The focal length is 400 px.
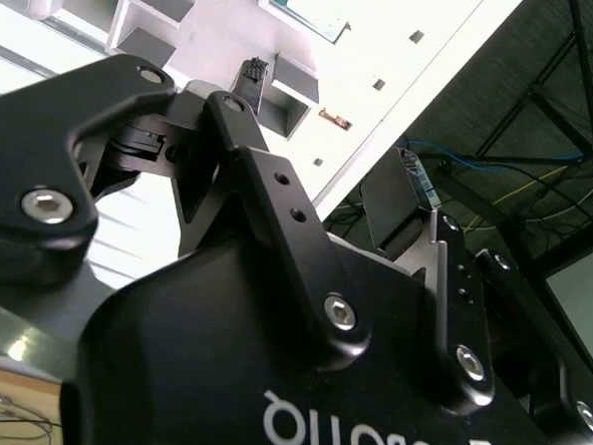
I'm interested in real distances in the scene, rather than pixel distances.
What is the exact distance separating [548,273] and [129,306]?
1500 millimetres

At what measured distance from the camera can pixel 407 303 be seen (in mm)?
93

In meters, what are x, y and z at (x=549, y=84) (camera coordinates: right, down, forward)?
(0.716, -0.391, 1.112)

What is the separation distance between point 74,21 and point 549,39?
1178 millimetres

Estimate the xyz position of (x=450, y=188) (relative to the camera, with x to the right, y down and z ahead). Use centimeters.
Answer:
(52.3, -11.5, 135.5)

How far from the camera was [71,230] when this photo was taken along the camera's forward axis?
6.0 centimetres

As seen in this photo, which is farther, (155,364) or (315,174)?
(315,174)

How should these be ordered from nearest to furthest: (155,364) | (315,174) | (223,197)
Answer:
(155,364)
(223,197)
(315,174)

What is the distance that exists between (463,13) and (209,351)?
0.902ft

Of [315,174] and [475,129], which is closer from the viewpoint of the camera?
[315,174]

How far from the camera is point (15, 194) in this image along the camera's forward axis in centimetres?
5.9

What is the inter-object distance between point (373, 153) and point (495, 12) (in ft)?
0.41

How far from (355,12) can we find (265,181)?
0.21 m

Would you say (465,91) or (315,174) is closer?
(315,174)

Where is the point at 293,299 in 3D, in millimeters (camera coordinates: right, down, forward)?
(-1, 13, 70)

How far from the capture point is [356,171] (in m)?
0.34

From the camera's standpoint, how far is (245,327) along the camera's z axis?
68 mm

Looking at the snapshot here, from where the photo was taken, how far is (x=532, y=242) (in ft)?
5.00

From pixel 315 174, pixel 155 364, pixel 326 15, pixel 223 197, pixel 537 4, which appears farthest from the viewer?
pixel 537 4

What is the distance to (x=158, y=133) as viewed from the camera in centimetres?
10.3

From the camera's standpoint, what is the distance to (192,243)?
0.11 meters

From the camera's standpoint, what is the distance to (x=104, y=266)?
1.398 feet

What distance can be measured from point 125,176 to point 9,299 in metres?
0.06
